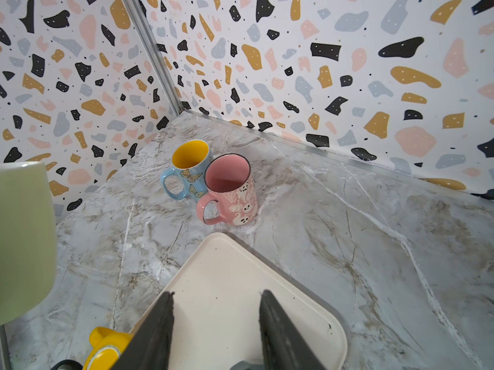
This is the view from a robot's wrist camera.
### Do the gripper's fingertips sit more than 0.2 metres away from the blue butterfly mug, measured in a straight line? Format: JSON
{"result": true}

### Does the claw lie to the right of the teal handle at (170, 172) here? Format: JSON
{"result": true}

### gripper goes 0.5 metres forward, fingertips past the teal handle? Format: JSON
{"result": true}

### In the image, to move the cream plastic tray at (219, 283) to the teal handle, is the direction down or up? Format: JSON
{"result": "up"}

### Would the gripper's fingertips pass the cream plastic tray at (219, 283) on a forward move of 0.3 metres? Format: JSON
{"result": true}

